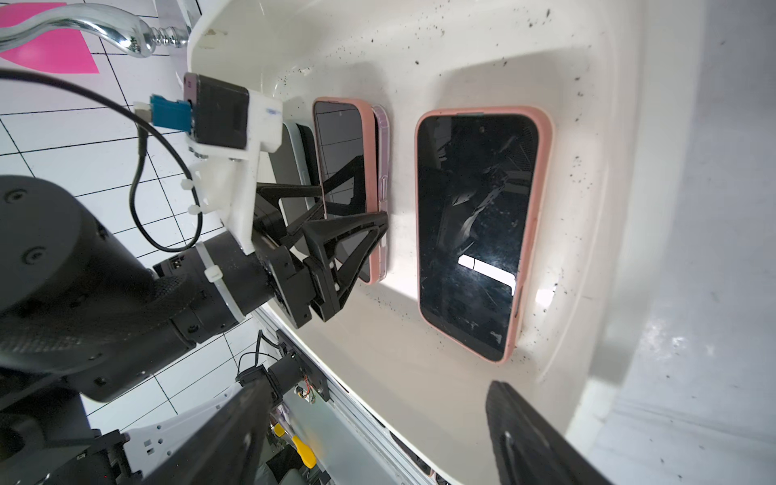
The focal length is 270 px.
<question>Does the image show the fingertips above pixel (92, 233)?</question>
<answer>no</answer>
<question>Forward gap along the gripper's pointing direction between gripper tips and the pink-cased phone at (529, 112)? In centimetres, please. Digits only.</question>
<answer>7.0</answer>
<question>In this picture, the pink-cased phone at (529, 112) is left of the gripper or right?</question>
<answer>right</answer>
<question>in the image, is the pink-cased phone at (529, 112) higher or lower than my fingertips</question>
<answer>higher</answer>
